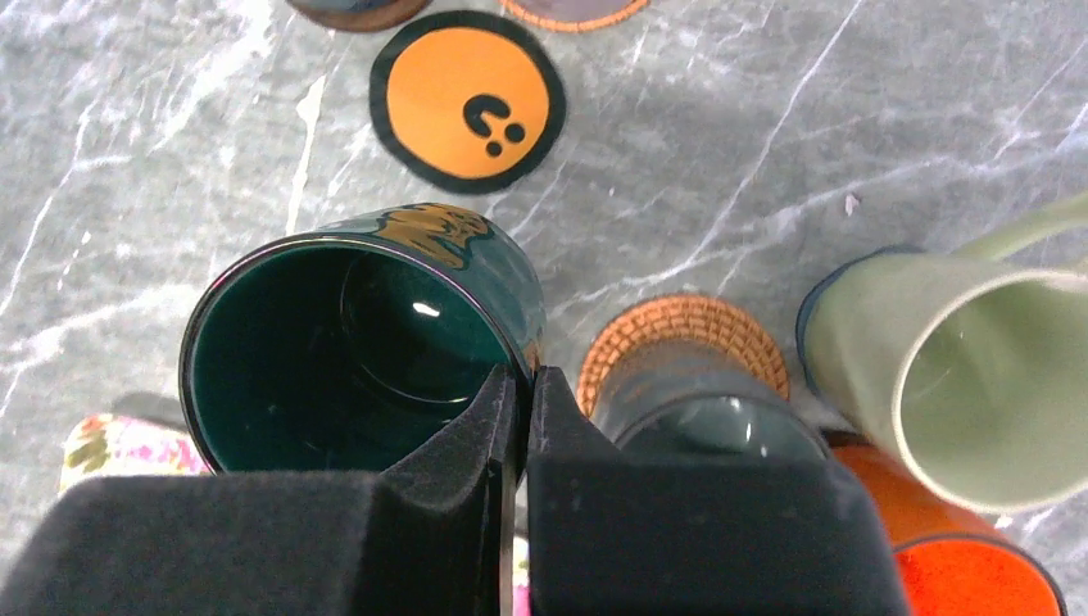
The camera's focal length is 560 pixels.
Query: Which one is more distant from the lens: the dark green cup at (353, 330) or the cream-green cup at (969, 365)?
Result: cream-green cup
Query: What's the orange-faced coaster at (466, 86)'s width? (Unit: cm)
Result: 8.7
Query: Need depth of the orange-faced coaster at (466, 86) from the camera. (Unit: cm)
Result: 25.8
Query: please estimate depth for the tan woven coaster at (674, 317)
(Unit: cm)
Result: 27.5
